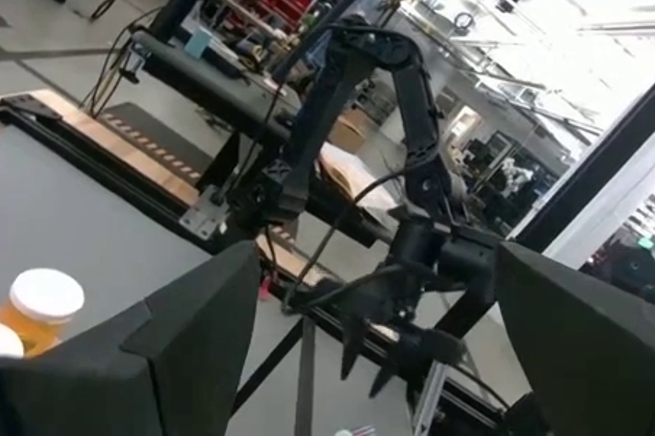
Input: How far ahead along the tool axis is the small medicine bottle at (44, 304) from the TCP in cm? A rough figure will do. Say it as you would aloud.
Output: sixteen centimetres
Input: In which lateral direction, left or right, does the small medicine bottle at (44, 304) sit relative to the gripper?
Output: left
Input: Find the gripper-frame vertical offset from the pointing axis to the small medicine bottle at (44, 304). Answer in cm. A rough figure will do. Say it as you would aloud.
Output: down thirteen centimetres
